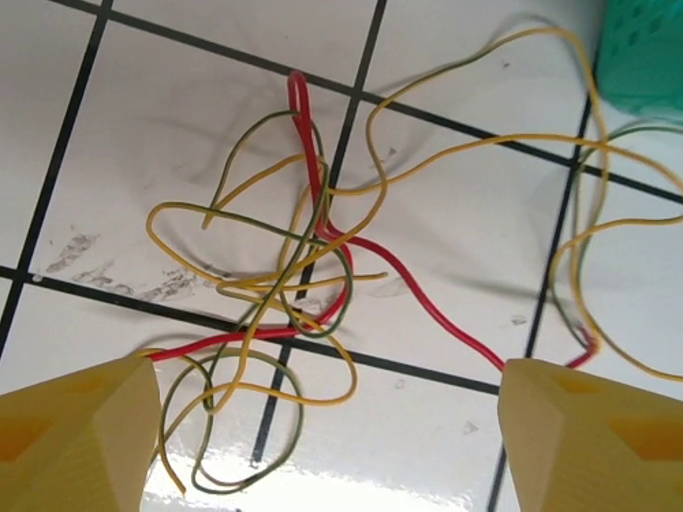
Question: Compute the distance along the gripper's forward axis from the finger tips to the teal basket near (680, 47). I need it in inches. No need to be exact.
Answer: 4 inches

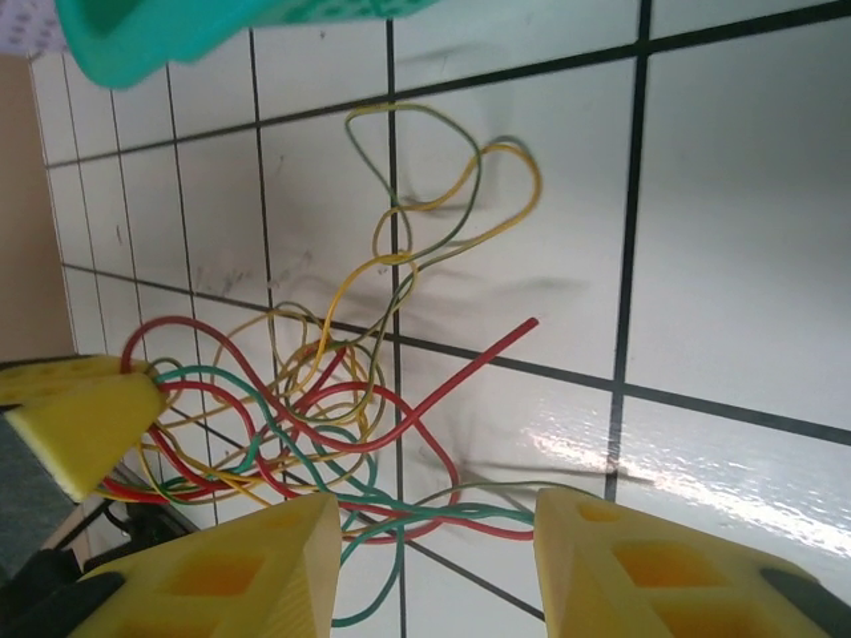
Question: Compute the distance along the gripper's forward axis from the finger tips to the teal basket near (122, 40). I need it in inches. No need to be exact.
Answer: 3 inches

